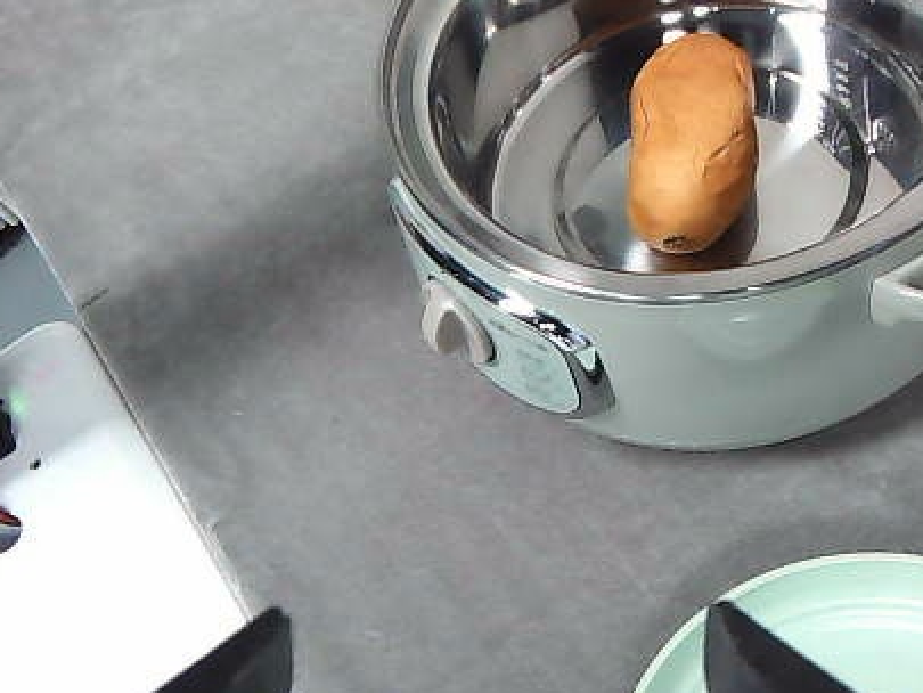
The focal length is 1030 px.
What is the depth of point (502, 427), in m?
0.474
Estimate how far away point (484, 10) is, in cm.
44.4
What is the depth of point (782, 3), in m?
0.451
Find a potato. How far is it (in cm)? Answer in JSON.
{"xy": [693, 133], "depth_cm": 39.7}
